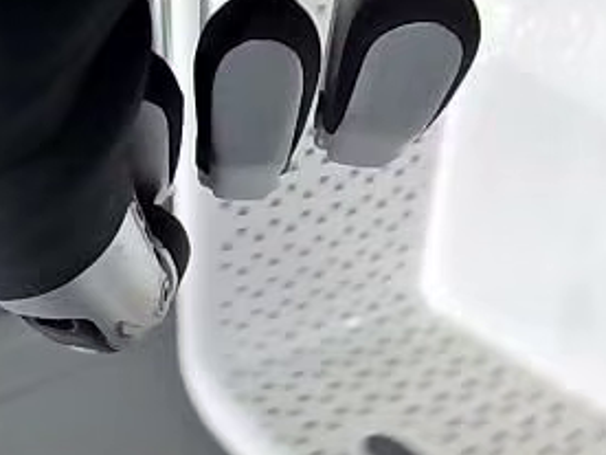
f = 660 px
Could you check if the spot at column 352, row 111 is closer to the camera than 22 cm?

yep

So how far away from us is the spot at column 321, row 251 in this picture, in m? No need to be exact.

approximately 0.32 m

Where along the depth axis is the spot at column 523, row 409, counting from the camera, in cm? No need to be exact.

approximately 32 cm

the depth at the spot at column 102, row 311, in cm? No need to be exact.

approximately 8 cm

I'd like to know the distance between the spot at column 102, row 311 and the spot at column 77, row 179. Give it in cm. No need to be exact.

approximately 3 cm

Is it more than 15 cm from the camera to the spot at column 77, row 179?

nope

